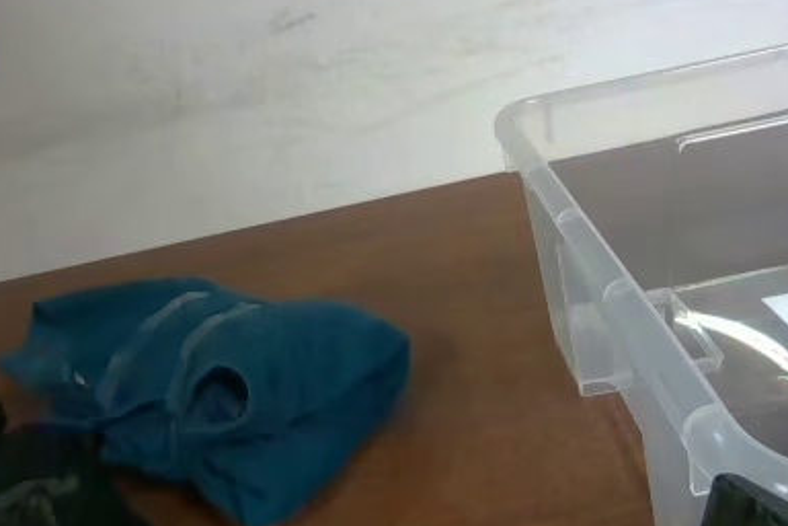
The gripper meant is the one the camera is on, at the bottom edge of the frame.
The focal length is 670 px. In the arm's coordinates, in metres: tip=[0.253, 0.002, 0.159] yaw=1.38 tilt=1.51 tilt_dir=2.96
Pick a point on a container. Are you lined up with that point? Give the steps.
Container: at (782, 194)
Where the gripper would land if it went straight down: below the picture
Offset right in the picture ≈ 0.210 m
Offset up in the picture ≈ 0.292 m
Picture right, in the arm's axes = (cos(yaw), sin(yaw)) = (cos(1.38), sin(1.38)) = (0.190, 0.982)
Picture up, in the arm's axes = (-sin(yaw), cos(yaw)) = (-0.982, 0.190)
Move = offset right * picture right + offset up * picture up = 0.210 * (0.190, 0.982) + 0.292 * (-0.982, 0.190) = (-0.247, 0.262) m
Goal = tip + move = (0.253, 0.002) + (-0.247, 0.262) = (0.006, 0.264) m
Length of the move = sqrt((-0.247)^2 + 0.262^2) = 0.360 m
Lined up (within 0.02 m)? 0.360 >= 0.02, so no
